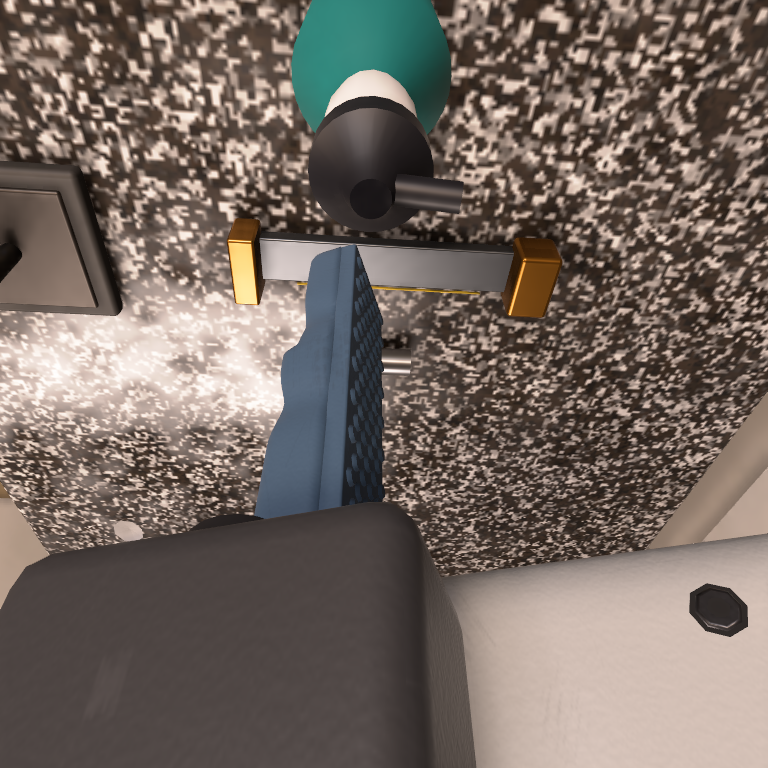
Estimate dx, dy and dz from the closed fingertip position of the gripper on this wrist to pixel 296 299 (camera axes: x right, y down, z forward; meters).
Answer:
(-0.057, -0.033, 0.247)

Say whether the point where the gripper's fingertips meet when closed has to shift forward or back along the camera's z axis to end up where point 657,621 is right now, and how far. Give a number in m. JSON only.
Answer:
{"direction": "back", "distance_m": 0.088}

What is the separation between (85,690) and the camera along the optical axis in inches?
1.31

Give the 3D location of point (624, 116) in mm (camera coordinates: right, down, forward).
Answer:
(131, -146, 302)

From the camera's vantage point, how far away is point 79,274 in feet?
1.136

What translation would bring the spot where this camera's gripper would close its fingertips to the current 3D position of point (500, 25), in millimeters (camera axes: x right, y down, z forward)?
(60, -150, 138)

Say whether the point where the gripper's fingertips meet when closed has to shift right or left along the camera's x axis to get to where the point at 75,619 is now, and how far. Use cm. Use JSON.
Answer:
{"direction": "left", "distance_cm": 1.8}

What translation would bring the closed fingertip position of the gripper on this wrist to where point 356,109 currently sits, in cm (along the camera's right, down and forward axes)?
(-0.4, -3.9, -0.4)

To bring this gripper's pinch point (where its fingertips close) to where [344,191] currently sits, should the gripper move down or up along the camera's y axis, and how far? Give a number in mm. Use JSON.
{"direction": "up", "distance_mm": 21}

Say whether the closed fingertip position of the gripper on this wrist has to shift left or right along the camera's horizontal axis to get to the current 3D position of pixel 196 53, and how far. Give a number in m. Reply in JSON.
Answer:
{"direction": "left", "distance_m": 0.091}

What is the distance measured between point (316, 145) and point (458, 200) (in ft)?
0.123

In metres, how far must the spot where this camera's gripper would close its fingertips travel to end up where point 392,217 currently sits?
0.022

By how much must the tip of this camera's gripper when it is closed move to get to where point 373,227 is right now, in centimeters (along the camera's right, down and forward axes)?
(0.0, -1.7, 1.5)

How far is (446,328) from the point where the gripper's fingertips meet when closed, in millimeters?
271

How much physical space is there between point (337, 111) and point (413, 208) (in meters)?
0.030

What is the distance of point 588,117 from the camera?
30.2 cm

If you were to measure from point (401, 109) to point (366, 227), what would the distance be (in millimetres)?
30

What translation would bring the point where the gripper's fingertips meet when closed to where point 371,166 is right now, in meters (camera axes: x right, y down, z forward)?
(0.000, -0.026, -0.005)

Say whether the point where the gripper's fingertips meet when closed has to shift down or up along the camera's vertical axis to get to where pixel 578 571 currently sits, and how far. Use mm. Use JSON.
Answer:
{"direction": "down", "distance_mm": 43}

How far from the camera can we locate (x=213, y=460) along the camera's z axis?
50.1cm
